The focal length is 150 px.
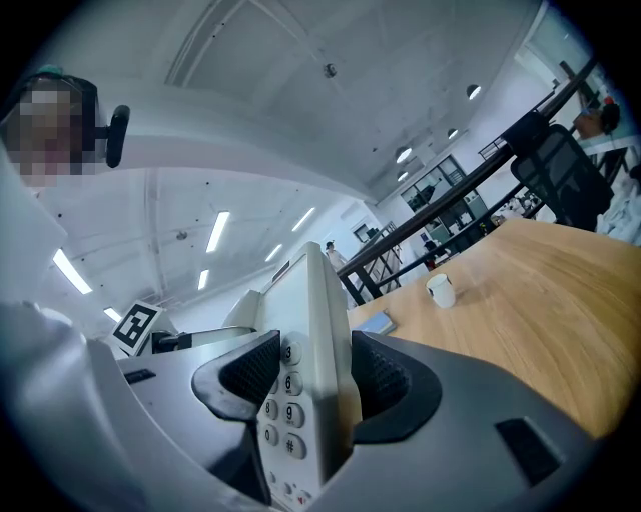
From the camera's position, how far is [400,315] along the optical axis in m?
0.536

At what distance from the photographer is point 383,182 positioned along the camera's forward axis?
5842 millimetres

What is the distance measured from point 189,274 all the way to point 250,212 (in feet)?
9.573

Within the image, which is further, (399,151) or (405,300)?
(399,151)

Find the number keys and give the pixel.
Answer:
[271, 411]

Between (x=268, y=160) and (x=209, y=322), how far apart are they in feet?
17.181

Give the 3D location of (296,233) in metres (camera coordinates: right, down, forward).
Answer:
(-0.912, -0.917, 6.080)

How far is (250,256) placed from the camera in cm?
573.3

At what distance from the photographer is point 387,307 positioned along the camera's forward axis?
2.186 ft

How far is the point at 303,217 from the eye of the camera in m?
5.008

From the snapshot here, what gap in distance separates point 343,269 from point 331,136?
3212 mm

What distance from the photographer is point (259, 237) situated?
5283 millimetres

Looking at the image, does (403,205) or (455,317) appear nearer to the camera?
(455,317)

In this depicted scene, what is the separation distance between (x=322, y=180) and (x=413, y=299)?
6.815ft

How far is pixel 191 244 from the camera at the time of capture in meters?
3.245

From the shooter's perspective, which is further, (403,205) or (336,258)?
(403,205)

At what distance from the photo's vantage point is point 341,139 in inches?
118.18

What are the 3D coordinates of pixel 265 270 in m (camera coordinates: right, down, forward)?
(-2.360, 0.643, 6.470)
